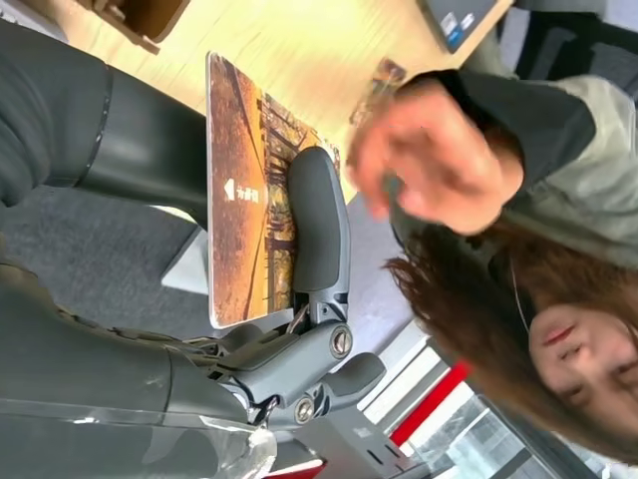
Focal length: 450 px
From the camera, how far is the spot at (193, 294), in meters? Around 1.794 m
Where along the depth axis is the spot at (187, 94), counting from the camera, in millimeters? Around 447 mm
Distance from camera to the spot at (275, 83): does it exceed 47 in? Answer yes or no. No
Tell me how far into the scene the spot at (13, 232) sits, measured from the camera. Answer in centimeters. Around 120.9 cm
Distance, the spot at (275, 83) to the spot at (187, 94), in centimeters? Around 10.5 cm
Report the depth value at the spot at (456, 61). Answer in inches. Around 26.3 in
